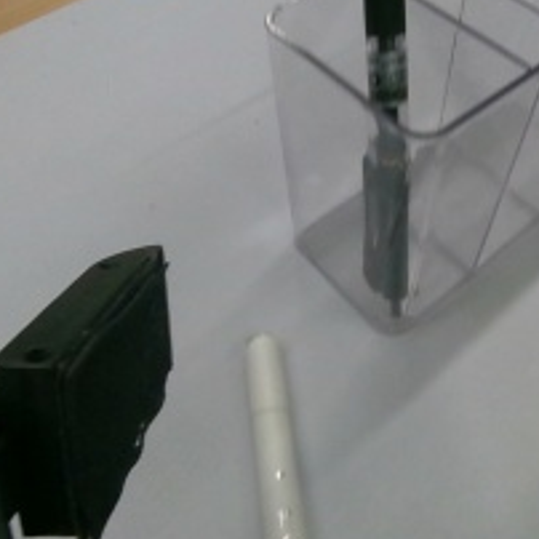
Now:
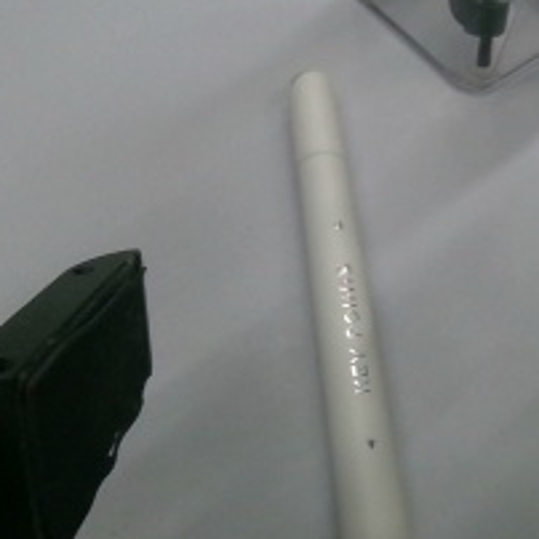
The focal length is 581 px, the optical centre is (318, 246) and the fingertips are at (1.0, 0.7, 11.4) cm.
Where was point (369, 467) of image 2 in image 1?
out of view
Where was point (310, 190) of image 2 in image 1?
[260, 443]
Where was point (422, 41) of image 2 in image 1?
[348, 291]
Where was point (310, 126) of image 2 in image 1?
[261, 385]
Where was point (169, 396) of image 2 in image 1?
out of view
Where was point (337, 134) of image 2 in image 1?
[282, 389]
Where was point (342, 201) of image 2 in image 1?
[285, 451]
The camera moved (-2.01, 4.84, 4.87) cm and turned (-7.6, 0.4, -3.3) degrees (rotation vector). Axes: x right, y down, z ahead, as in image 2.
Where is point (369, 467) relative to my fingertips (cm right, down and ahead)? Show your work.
In image 1: out of view, so can't triangulate
Depth ≈ 10.8 cm
Right of the camera = (x - centre x) * depth / focal length = (369 - 318) * 10.8 / 581 = 0.9 cm
Down from the camera = (y - centre y) * depth / focal length = (467 - 246) * 10.8 / 581 = 4.1 cm
From the fingertips = (right, down, depth) - fingertips = (0.9, 4.1, 10.8) - (1.0, 0.7, 11.4) = (-0.1, 3.4, -0.6) cm
Between the fingers? no
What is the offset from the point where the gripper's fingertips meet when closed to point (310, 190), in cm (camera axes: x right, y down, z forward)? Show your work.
In image 1: (260, 443)
Lens distortion: small
Without the rotation = (260, 443) rotated by (7.6, -0.4, 3.3) degrees = (249, 357)
Disparity in y = 357 - 190 = 167 px
Pixels from centre = 357 - 246 = 111 px
Depth = (focal length * move down - pixels from centre * move ahead) / disparity = (581 * 4.84 - 111 * 4.87) / 167 = (2812.04 - 540.57) / 167 = 2271.47 / 167 = 13.6 cm
Right of the camera = (x - centre x) * depth / focal length = (310 - 318) * 13.6 / 581 = -0.2 cm
Down from the camera = (y - centre y) * depth / focal length = (190 - 246) * 13.6 / 581 = -1.3 cm
From the fingertips = (right, down, depth) - fingertips = (-0.2, -1.3, 13.6) - (1.0, 0.7, 11.4) = (-1.2, -2.0, 2.2) cm
Between the fingers? no
